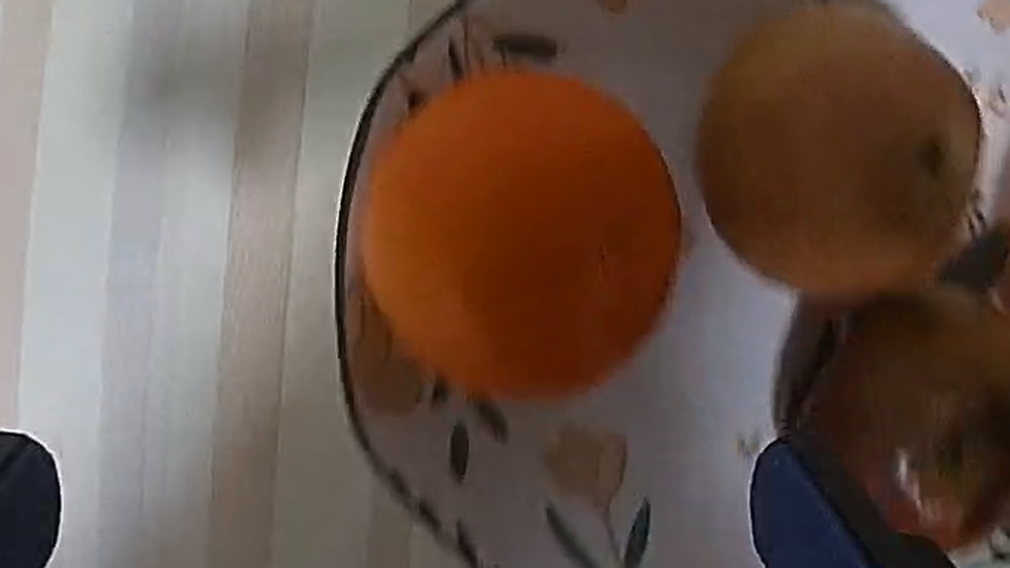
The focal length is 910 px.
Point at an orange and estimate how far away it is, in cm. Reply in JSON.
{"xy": [521, 213], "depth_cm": 15.2}
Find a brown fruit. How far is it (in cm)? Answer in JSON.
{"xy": [839, 140], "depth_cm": 15.7}
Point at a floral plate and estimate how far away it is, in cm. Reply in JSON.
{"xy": [602, 500], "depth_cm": 20.1}
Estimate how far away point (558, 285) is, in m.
0.153
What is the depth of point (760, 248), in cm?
17.6
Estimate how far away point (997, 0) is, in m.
0.204
